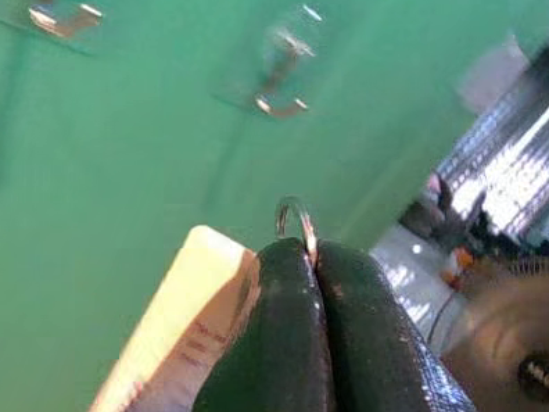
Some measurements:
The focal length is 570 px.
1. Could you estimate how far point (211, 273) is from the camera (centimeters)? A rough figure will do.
11
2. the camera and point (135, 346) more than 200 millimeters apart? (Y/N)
N
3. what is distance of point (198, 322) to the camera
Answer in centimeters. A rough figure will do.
10
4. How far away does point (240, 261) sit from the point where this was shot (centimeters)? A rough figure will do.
11
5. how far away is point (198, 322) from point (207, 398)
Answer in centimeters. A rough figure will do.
4
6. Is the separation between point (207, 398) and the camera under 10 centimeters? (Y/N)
Y
